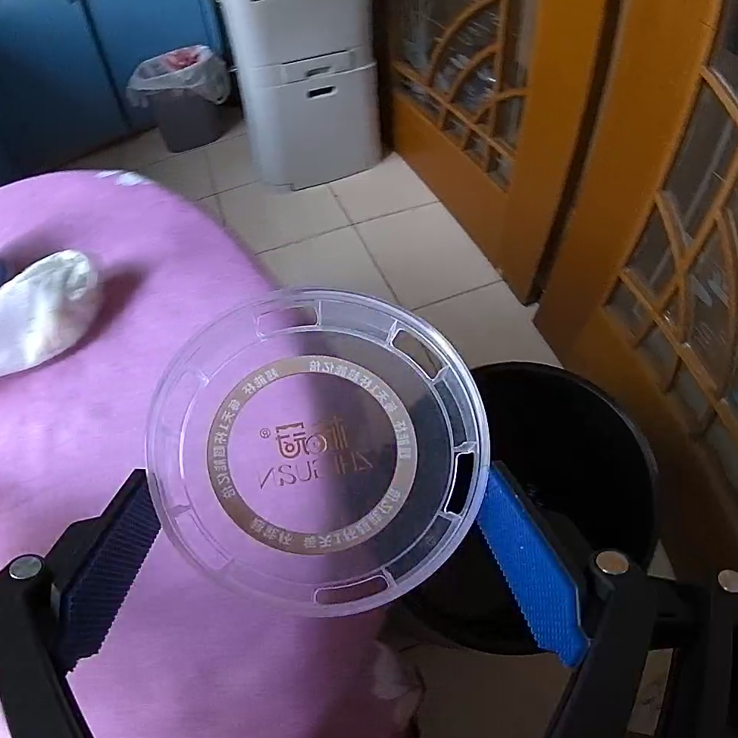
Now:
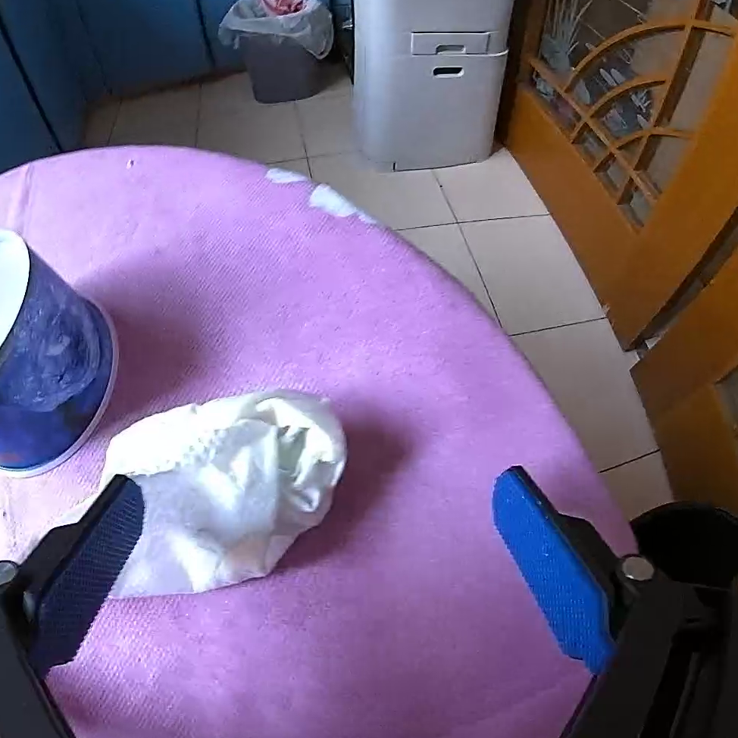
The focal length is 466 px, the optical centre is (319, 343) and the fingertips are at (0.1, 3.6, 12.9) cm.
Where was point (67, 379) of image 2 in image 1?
out of view
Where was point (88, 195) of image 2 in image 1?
[2, 209]
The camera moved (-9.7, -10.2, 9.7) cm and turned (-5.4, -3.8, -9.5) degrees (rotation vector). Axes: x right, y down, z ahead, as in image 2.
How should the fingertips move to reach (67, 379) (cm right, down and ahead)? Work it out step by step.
In image 1: out of view, so can't triangulate
Estimated depth ≈ 13.8 cm
Right of the camera ≈ -8.4 cm
Down from the camera ≈ 1.2 cm
Offset = (right, down, depth) - fingertips = (-8.4, 1.2, 13.8) - (0.1, 3.6, 12.9) = (-8.5, -2.4, 0.9) cm
Between the fingers? no
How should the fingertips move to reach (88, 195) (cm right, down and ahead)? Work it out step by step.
In image 1: (2, 209)
Lens distortion: too large to triangulate
Estimated depth ≈ 21.2 cm
Right of the camera ≈ -12.1 cm
Down from the camera ≈ -7.7 cm
Offset = (right, down, depth) - fingertips = (-12.1, -7.7, 21.2) - (0.1, 3.6, 12.9) = (-12.2, -11.3, 8.3) cm
Between the fingers? no
